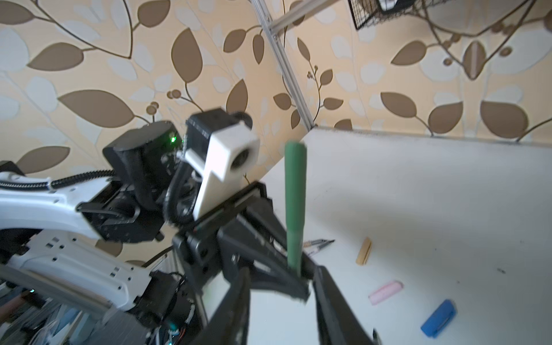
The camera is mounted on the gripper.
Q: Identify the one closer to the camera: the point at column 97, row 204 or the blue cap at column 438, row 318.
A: The point at column 97, row 204 is closer to the camera.
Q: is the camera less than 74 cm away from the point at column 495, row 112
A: Yep.
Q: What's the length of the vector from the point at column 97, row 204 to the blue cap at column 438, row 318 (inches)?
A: Just about 18.6 in.
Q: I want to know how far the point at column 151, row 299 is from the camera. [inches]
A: Maybe 15.5 in.
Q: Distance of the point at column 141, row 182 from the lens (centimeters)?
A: Estimated at 19.2 cm.
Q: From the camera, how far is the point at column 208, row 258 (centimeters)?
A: Roughly 15.7 cm.
